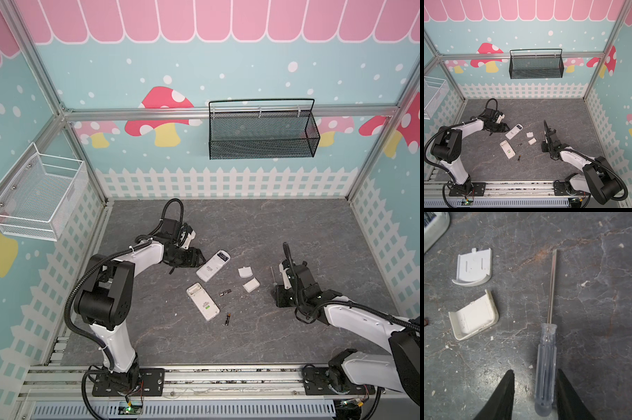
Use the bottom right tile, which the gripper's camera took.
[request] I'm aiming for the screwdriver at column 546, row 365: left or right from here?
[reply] right
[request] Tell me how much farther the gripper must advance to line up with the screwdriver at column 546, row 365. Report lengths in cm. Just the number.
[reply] 1.8
